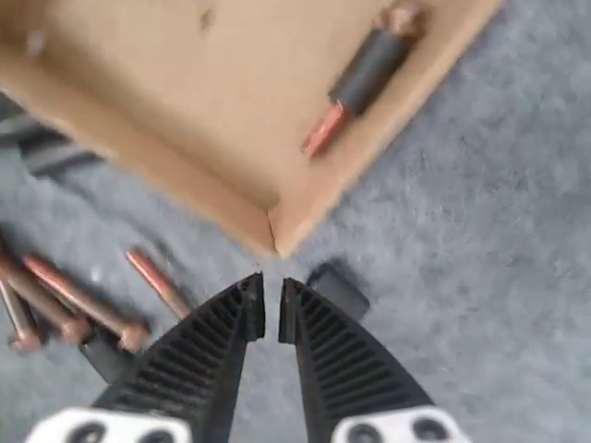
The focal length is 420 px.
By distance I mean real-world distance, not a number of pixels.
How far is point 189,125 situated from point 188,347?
13.4 cm

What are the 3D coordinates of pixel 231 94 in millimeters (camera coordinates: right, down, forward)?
(-29, -59, 199)

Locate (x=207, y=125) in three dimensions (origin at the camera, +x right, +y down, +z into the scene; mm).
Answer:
(-41, -45, 204)

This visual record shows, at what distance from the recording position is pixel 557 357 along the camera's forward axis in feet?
0.865

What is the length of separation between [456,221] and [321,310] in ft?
0.462

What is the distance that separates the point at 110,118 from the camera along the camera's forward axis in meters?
0.191

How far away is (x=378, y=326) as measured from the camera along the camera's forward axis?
0.802ft

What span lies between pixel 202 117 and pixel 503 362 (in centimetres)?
23.0

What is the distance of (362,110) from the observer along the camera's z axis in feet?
0.647

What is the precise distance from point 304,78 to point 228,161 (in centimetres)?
5.5

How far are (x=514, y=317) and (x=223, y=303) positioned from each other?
206 millimetres

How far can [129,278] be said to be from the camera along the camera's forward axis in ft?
0.750

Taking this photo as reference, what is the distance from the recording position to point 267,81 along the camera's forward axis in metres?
0.198

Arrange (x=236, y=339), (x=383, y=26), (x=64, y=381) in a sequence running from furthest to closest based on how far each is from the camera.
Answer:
(x=64, y=381) → (x=383, y=26) → (x=236, y=339)

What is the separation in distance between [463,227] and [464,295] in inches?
1.67

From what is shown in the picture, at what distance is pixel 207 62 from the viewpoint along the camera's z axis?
0.636 ft

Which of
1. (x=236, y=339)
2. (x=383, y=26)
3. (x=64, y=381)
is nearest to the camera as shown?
(x=236, y=339)

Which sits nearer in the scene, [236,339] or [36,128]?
[236,339]

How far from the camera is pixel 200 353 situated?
0.094m

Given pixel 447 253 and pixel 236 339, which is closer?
pixel 236 339

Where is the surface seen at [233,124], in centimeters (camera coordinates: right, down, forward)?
(-2.8, -4.6, 20.5)

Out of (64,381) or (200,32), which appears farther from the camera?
(64,381)

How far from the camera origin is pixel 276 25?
7.47 inches
